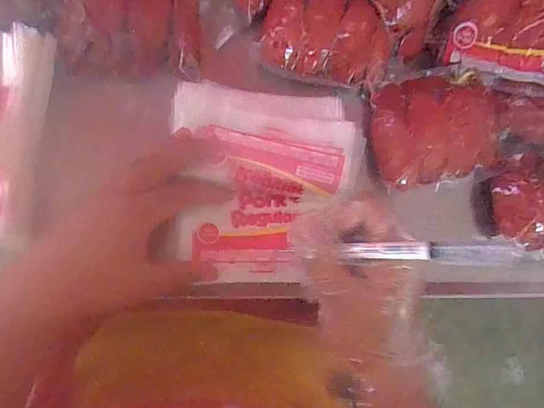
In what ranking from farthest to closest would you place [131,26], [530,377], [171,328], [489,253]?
[530,377] > [171,328] > [131,26] > [489,253]

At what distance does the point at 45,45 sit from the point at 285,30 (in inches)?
8.51

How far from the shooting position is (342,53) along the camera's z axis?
39.0cm

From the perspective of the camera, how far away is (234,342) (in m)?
0.410

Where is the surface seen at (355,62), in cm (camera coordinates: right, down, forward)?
(8.1, -13.6, 39.5)

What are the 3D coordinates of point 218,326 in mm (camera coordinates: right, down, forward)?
(-60, 135, 411)

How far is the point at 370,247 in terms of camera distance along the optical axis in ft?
0.896

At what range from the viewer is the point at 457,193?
41.0 centimetres

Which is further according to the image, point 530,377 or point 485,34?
point 530,377

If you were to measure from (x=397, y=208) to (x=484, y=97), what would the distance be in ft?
0.441

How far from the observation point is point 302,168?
1.167ft

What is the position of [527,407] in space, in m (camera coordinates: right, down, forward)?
(0.790, 0.630, 1.177)

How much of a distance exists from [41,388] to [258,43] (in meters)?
0.380

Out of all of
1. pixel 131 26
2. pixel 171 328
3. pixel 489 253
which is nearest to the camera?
pixel 489 253

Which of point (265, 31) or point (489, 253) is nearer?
point (489, 253)

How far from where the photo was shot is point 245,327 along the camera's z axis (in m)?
0.414

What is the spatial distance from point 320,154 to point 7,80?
27.8cm

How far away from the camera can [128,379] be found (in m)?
0.372

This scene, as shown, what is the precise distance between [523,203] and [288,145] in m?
0.234

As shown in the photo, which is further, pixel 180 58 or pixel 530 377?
pixel 530 377

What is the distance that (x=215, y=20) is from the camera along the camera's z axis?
39.2 cm

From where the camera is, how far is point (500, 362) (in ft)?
3.917

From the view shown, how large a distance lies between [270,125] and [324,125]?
0.168ft
